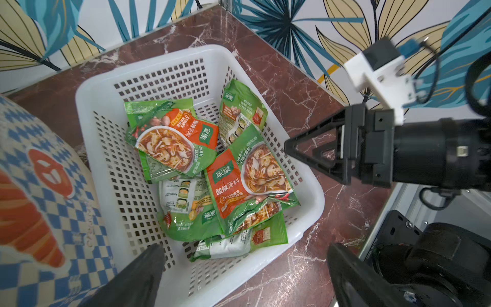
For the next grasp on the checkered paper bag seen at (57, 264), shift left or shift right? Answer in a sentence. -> Horizontally, the checkered paper bag is offset from the gripper to the left.
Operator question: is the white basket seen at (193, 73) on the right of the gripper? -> no
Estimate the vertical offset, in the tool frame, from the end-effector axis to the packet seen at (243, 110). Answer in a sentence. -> Relative to where the jaws point in the wrist view, the packet seen at (243, 110) is 0.3in up.
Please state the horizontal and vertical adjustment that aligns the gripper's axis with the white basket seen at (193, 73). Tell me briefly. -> You'd move 4.2in left and 2.6in up.
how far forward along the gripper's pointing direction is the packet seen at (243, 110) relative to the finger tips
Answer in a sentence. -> In the pointing direction, the distance still to close between the jaws and the packet seen at (243, 110) is 10.3in.
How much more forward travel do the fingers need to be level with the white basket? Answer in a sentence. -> The gripper's remaining advance to be level with the white basket is 12.7in.
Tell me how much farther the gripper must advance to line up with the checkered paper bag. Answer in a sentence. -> Measured along the approach axis, the fingertips are short of the checkered paper bag by 0.5in.
